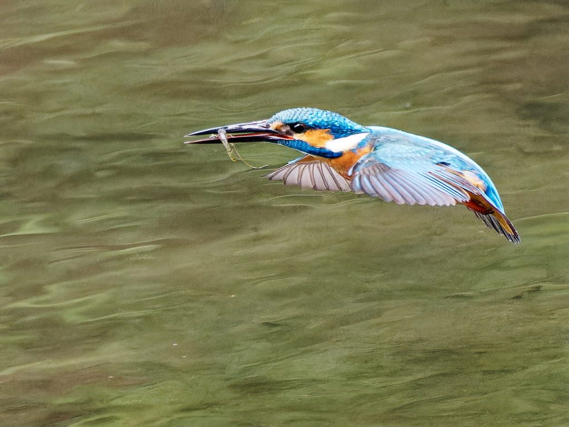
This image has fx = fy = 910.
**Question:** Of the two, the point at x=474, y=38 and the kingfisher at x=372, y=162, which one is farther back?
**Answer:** The point at x=474, y=38

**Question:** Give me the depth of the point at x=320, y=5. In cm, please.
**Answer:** Approx. 49.0 centimetres

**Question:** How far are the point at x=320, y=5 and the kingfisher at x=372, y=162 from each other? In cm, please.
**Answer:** Approx. 11.6 centimetres

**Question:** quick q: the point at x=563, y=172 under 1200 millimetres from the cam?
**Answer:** Yep

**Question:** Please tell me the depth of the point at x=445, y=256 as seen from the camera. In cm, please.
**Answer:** Approx. 48.7 centimetres

